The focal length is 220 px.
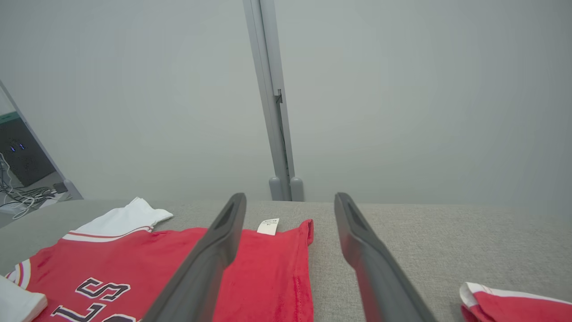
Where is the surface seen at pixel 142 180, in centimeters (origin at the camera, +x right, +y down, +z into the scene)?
(-55.0, 0.6, 84.7)

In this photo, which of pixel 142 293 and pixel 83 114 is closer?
pixel 142 293

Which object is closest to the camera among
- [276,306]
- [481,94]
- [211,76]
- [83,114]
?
[276,306]

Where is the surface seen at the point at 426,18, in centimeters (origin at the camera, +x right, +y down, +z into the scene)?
(28.9, -32.6, 43.3)

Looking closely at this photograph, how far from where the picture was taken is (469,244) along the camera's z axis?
25.7cm

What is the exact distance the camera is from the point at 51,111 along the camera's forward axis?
785mm

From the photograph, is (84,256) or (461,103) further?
(461,103)

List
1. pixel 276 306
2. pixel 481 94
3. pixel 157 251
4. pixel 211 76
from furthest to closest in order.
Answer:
pixel 211 76 > pixel 481 94 > pixel 157 251 > pixel 276 306

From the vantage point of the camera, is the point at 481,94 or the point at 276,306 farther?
the point at 481,94

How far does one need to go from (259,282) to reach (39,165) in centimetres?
218.2

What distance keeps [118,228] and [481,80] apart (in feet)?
2.574

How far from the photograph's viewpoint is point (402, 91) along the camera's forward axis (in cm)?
50.6

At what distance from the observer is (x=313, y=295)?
0.726 feet

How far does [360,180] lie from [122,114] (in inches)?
31.20

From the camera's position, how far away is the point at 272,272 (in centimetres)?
24.9

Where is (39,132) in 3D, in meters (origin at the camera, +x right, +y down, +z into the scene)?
(-0.996, -0.188, 0.850)

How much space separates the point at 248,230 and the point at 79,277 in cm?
22.3

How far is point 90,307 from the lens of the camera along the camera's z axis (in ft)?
0.769

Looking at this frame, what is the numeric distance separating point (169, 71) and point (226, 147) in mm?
260

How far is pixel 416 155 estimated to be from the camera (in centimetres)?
56.7

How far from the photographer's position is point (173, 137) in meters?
0.718

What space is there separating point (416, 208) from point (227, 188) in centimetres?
59.5

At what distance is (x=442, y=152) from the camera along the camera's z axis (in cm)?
54.7
